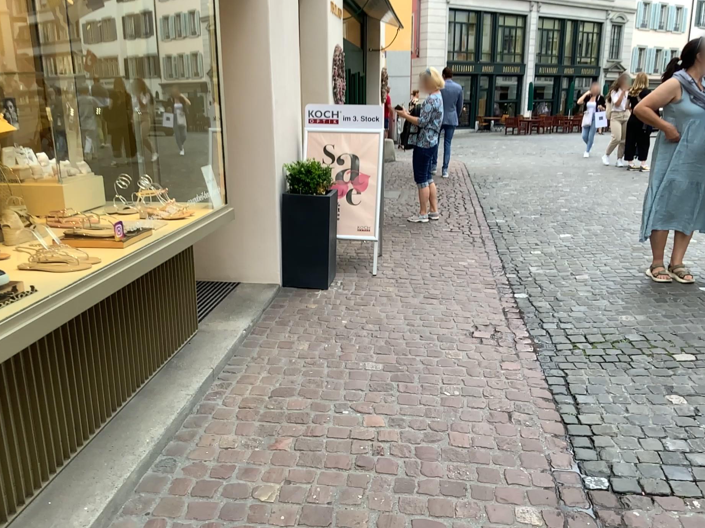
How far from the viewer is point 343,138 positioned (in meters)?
4.94

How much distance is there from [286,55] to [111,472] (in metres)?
3.20

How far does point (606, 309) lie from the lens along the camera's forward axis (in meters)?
4.06

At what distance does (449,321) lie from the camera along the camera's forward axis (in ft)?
12.8

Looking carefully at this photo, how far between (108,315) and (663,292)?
3710mm

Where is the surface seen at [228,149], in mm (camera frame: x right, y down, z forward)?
(-877, -810, 4292)

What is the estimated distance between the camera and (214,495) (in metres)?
2.18

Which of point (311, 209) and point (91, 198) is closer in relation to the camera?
point (91, 198)

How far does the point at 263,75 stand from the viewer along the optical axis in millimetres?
4068

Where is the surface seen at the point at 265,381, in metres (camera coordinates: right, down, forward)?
(-0.44, 0.59, 3.06)

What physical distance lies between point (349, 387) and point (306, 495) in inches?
34.1

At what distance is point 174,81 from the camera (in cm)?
422

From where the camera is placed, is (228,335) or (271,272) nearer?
(228,335)

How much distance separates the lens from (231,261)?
14.7ft

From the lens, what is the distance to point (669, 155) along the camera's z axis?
434cm

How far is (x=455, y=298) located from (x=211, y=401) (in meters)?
2.09

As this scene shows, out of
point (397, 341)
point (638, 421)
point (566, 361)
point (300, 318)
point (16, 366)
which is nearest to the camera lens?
point (16, 366)

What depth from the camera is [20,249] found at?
1979mm

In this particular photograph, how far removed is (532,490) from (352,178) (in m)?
3.14

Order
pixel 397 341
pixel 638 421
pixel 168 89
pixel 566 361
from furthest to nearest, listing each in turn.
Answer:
pixel 168 89 → pixel 397 341 → pixel 566 361 → pixel 638 421

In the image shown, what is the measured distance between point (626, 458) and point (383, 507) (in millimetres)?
1040

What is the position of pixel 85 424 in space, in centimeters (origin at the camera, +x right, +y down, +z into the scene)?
(-104, 62, 234)

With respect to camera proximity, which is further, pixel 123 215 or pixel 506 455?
pixel 123 215
